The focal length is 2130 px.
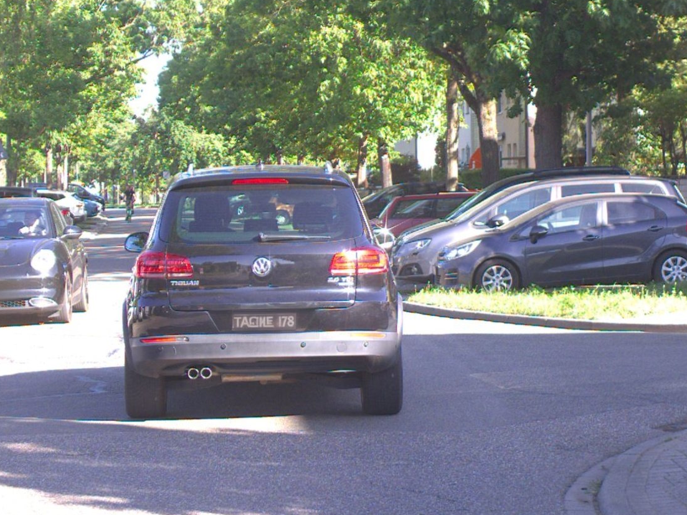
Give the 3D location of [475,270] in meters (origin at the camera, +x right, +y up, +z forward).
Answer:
(1.89, -0.18, 30.57)

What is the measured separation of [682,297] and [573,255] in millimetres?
5285

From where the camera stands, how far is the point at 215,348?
12999 mm

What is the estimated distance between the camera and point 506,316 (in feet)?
85.5

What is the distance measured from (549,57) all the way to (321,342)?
24.5m

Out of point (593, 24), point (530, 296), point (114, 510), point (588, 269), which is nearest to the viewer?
point (114, 510)

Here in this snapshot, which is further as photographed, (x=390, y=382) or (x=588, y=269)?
(x=588, y=269)

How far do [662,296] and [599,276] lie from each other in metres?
4.82

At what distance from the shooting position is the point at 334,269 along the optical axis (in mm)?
13056

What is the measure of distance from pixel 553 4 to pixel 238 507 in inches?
1186

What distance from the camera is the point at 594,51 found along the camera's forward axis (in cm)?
3702

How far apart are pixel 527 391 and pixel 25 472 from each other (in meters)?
5.25

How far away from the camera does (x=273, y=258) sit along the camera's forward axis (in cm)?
1309

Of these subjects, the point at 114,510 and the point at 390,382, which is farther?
the point at 390,382

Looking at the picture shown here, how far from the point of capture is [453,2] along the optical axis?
36.6m

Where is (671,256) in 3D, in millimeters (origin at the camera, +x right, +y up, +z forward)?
(4674, 10, 30567)

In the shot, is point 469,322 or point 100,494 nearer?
point 100,494

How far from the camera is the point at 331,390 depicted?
539 inches

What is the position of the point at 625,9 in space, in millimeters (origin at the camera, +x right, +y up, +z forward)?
(4584, 4004, 34676)

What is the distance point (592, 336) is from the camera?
22.2 metres

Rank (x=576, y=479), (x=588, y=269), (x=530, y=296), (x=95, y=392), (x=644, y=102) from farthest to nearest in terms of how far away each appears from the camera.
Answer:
1. (x=644, y=102)
2. (x=588, y=269)
3. (x=530, y=296)
4. (x=95, y=392)
5. (x=576, y=479)

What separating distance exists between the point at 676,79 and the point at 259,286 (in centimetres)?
2788

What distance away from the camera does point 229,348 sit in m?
13.0
